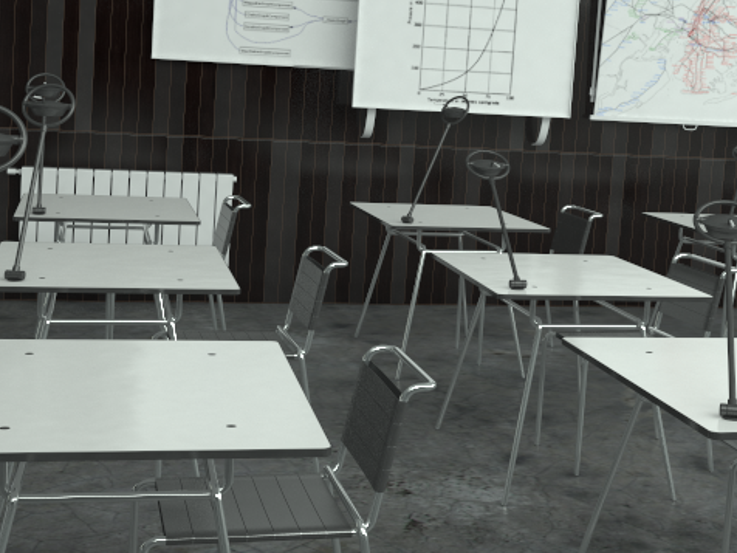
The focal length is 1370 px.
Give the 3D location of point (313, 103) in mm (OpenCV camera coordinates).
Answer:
(-290, -920, 7288)

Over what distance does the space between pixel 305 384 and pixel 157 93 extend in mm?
3257

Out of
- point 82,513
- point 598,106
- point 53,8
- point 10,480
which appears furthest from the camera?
point 598,106

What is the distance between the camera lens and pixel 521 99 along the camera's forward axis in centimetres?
726

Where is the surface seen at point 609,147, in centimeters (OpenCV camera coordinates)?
(136, -72, 763)

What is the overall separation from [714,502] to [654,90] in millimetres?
3715

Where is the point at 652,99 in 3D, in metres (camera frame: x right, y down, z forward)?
(1.59, -0.99, 7.55)

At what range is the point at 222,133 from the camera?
23.7ft

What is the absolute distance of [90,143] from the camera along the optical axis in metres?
7.11

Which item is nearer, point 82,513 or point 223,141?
point 82,513

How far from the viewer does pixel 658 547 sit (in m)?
3.88

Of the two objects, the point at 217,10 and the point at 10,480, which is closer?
the point at 10,480

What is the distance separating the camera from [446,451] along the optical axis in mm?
4764

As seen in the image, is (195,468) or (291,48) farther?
(291,48)

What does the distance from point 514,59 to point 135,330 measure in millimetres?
2414

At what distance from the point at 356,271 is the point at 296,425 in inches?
197

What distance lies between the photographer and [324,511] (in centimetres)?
282

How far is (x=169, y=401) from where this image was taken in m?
2.65

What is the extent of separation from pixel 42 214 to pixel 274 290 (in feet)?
7.11

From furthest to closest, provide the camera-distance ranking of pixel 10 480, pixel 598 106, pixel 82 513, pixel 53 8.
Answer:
pixel 598 106 > pixel 53 8 > pixel 10 480 > pixel 82 513

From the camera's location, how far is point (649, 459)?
187 inches

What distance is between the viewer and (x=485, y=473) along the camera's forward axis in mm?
4529

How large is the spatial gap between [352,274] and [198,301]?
823mm
